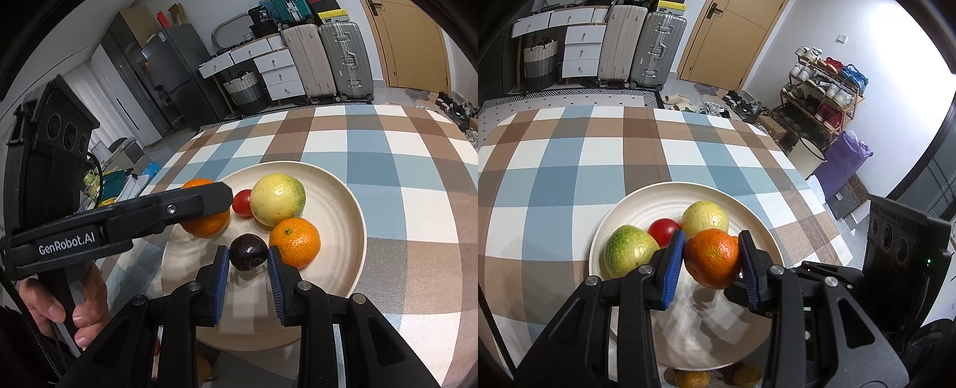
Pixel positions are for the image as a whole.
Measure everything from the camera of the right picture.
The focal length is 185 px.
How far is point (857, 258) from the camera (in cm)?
103.6
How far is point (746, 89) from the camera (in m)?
2.343
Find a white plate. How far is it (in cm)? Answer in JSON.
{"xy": [634, 206], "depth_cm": 17.5}
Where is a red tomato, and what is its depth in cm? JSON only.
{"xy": [662, 231], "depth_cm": 16.1}
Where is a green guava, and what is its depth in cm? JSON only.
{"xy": [628, 250], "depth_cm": 11.6}
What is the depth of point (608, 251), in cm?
11.5
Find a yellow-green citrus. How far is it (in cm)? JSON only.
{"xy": [705, 219], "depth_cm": 16.4}
